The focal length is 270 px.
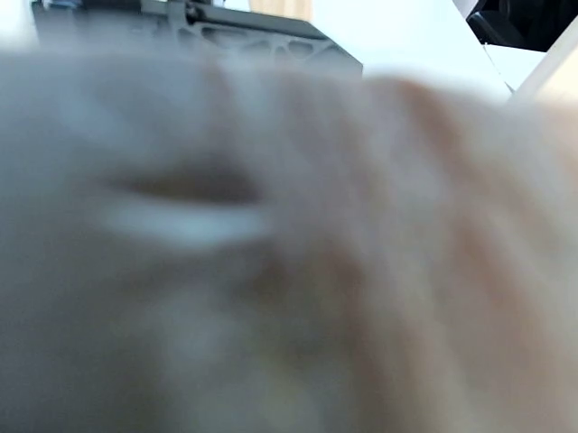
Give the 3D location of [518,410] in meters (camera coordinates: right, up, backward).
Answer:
(0.058, -0.046, -0.069)

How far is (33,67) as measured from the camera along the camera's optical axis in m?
0.102

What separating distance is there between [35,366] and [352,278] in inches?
2.89

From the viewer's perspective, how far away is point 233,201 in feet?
0.274

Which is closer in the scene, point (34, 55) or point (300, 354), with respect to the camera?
point (300, 354)

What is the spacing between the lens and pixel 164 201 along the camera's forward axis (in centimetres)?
8.2

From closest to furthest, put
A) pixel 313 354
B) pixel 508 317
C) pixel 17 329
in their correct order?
pixel 17 329 → pixel 313 354 → pixel 508 317

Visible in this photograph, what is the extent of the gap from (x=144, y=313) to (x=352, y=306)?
0.171 ft

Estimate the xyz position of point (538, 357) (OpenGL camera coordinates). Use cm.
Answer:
(6.2, -3.3, -6.9)

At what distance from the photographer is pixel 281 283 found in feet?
0.207

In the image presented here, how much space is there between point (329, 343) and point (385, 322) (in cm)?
2.2

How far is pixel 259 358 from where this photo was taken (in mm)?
71

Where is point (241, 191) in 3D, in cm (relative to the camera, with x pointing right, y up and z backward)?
(-1.7, 1.2, -8.8)

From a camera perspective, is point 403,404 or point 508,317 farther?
point 508,317

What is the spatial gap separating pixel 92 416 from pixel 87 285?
37 mm

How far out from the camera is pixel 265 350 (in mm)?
70

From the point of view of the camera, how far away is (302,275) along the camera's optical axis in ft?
0.222

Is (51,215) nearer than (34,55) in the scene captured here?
Yes

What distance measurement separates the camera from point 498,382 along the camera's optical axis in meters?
0.075

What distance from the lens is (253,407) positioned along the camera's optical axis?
0.074 metres

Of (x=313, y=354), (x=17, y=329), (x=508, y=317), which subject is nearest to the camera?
(x=17, y=329)
